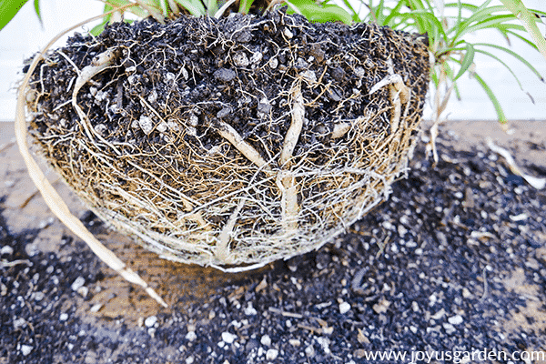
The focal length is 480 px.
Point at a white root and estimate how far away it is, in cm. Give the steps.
Pixel: (53, 193)
Opposite edges: (23, 81), (162, 305)
Size in the image = sqrt((162 - 23)^2 + (305 - 81)^2) = 264 px
Real size: about 13.5 cm
Depth = focal length * real size / size in the image = 480 * 13.5 / 264 = 24.5 cm
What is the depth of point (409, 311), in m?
0.323
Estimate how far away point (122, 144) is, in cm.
23.7
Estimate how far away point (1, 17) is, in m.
0.245
